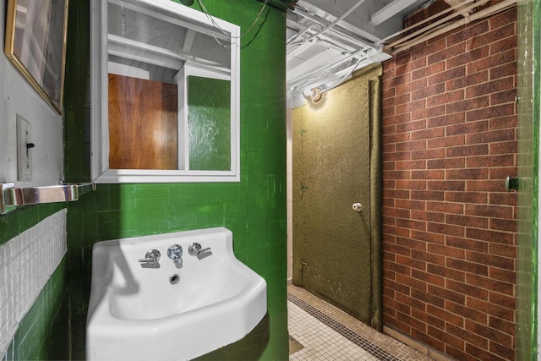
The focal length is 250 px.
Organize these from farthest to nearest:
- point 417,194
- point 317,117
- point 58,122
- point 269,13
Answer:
point 317,117
point 417,194
point 269,13
point 58,122

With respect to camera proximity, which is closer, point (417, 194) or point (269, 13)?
point (269, 13)

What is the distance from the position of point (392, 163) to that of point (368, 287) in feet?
3.47

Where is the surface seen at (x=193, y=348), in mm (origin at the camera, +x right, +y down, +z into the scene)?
(-209, 456, 674)

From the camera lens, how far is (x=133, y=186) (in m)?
1.07

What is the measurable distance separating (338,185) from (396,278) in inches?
35.2

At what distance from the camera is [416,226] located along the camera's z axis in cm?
184

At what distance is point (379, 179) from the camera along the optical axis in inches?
80.7

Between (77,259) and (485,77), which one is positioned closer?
(77,259)

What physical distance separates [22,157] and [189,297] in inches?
31.9

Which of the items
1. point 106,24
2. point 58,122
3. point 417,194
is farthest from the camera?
point 417,194

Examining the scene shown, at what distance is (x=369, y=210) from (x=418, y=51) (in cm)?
124

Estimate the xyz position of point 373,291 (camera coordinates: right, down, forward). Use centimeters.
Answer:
(86, 93, 209)

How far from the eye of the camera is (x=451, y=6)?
153 cm

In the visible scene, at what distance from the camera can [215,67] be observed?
129 centimetres

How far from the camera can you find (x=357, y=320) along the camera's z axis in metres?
2.19

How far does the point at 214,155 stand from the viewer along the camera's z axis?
1278 millimetres

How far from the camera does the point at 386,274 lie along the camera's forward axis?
205 cm

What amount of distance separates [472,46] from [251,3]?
1.37 m

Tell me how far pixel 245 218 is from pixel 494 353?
1667 millimetres

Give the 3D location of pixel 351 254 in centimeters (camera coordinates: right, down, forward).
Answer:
(73, 66, 224)

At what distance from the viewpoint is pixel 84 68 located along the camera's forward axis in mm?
985

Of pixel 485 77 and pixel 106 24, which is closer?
pixel 106 24
